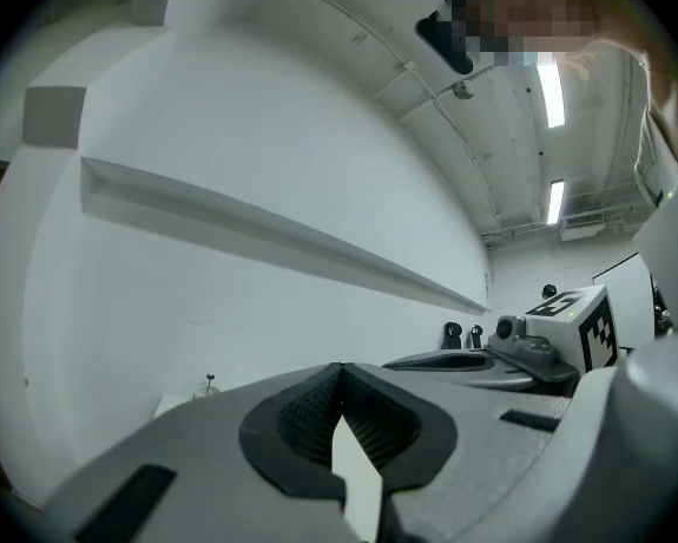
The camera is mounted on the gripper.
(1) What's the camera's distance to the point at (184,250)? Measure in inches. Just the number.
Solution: 21.9
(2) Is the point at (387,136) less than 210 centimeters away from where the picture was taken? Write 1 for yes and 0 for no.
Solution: 1
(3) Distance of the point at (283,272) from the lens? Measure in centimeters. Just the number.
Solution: 79.1
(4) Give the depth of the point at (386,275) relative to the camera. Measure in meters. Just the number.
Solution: 1.225
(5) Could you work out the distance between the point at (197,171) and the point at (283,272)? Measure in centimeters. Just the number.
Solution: 52.9
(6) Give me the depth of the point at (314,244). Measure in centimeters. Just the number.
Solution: 90.4
